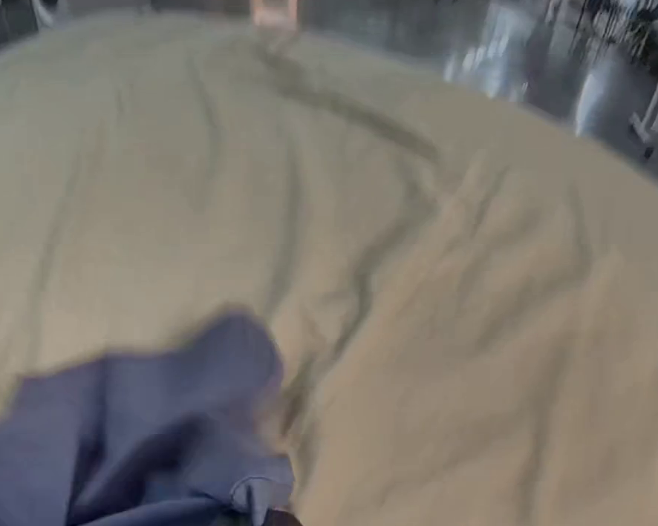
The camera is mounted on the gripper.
- 3D distance between pixel (143, 187) and pixel (333, 185) (inches): 6.7
- camera-nearest of pixel (452, 84) and pixel (516, 384): pixel (516, 384)
- pixel (143, 187) z-depth (inches): 14.0
- depth order pixel (312, 314) vs pixel (520, 142) - farther: pixel (520, 142)
- estimated depth of pixel (333, 185) (inches): 15.0
